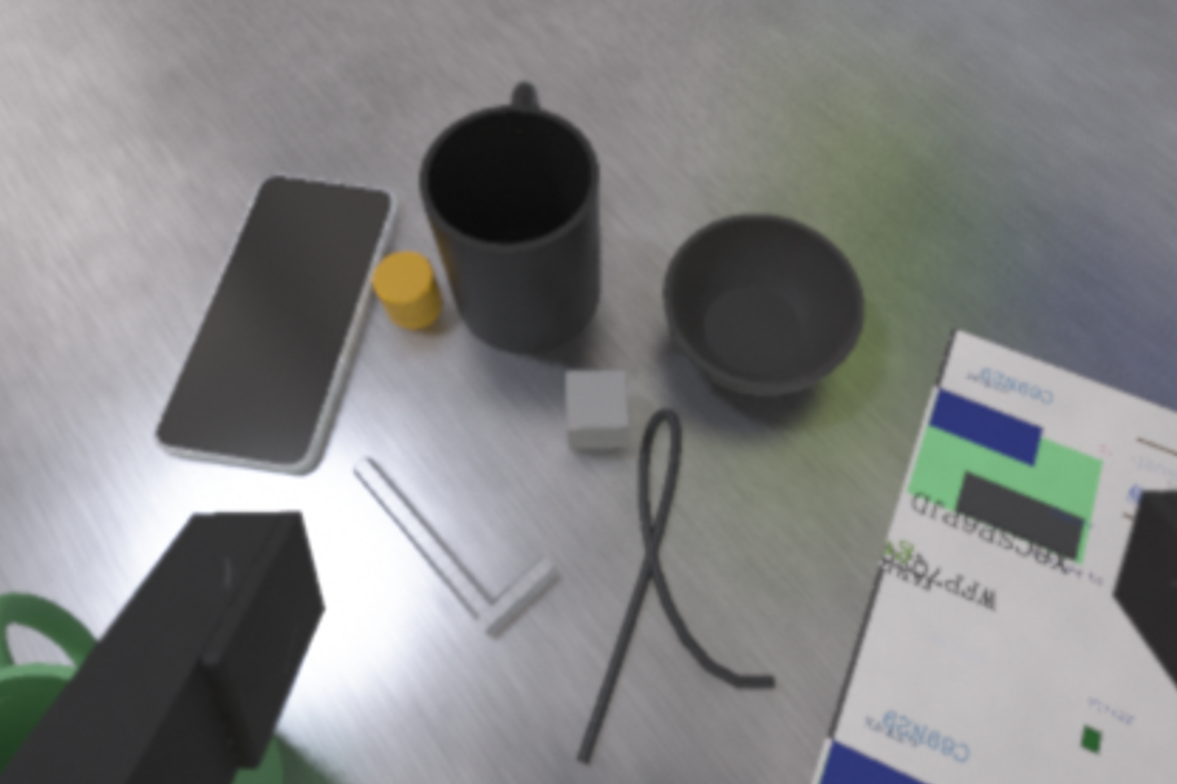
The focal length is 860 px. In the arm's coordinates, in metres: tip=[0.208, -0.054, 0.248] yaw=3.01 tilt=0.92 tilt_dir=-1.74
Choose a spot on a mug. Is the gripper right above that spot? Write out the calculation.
Mug: pixel (516, 199)
Where the gripper would land if lowered straight down: (637, 701)
Gap right in the image ≈ -0.053 m
Gap up in the image ≈ 0.209 m
Image right, in the arm's axes = (cos(yaw), sin(yaw)) = (cos(3.01), sin(3.01)) = (-0.991, 0.131)
Image up, in the arm's axes = (-sin(yaw), cos(yaw)) = (-0.131, -0.991)
Move = gap right · image right + gap up · image up = -0.053 · (-0.991, 0.131) + 0.209 · (-0.131, -0.991) = (0.025, -0.214) m
New position = tip + move = (0.208, -0.054) + (0.025, -0.214) = (0.233, -0.268) m
Length of the move = √(0.025² + (-0.214)²) = 0.215 m
Lined up (within 0.02 m)? 0.215 ≥ 0.02, so no
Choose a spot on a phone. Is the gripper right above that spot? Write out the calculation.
Phone: pixel (278, 326)
Where the gripper would land if lowered straight down: (637, 701)
Gap right in the image ≈ -0.158 m
Gap up in the image ≈ 0.154 m
Image right, in the arm's axes = (cos(yaw), sin(yaw)) = (cos(3.01), sin(3.01)) = (-0.991, 0.131)
Image up, in the arm's axes = (-sin(yaw), cos(yaw)) = (-0.131, -0.991)
Move = gap right · image right + gap up · image up = -0.158 · (-0.991, 0.131) + 0.154 · (-0.131, -0.991) = (0.136, -0.173) m
New position = tip + move = (0.208, -0.054) + (0.136, -0.173) = (0.344, -0.227) m
Length of the move = √(0.136² + (-0.173)²) = 0.220 m
Lined up (within 0.02 m)? 0.220 ≥ 0.02, so no
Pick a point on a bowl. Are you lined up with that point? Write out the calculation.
Bowl: pixel (762, 304)
Where the gripper would land if lowered straight down: (637, 701)
Gap right in the image ≈ 0.061 m
Gap up in the image ≈ 0.167 m
Image right, in the arm's axes = (cos(yaw), sin(yaw)) = (cos(3.01), sin(3.01)) = (-0.991, 0.131)
Image up, in the arm's axes = (-sin(yaw), cos(yaw)) = (-0.131, -0.991)
Move = gap right · image right + gap up · image up = 0.061 · (-0.991, 0.131) + 0.167 · (-0.131, -0.991) = (-0.082, -0.158) m
New position = tip + move = (0.208, -0.054) + (-0.082, -0.158) = (0.126, -0.212) m
Length of the move = √((-0.082)² + (-0.158)²) = 0.178 m
Lined up (within 0.02 m)? 0.178 ≥ 0.02, so no
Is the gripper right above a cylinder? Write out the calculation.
Cylinder: pixel (408, 290)
Where the gripper would land if lowered straight down: (637, 701)
Gap right in the image ≈ -0.097 m
Gap up in the image ≈ 0.163 m
Image right, in the arm's axes = (cos(yaw), sin(yaw)) = (cos(3.01), sin(3.01)) = (-0.991, 0.131)
Image up, in the arm's axes = (-sin(yaw), cos(yaw)) = (-0.131, -0.991)
Move = gap right · image right + gap up · image up = -0.097 · (-0.991, 0.131) + 0.163 · (-0.131, -0.991) = (0.075, -0.174) m
New position = tip + move = (0.208, -0.054) + (0.075, -0.174) = (0.283, -0.228) m
Length of the move = √(0.075² + (-0.174)²) = 0.189 m
Lined up (within 0.02 m)? 0.189 ≥ 0.02, so no
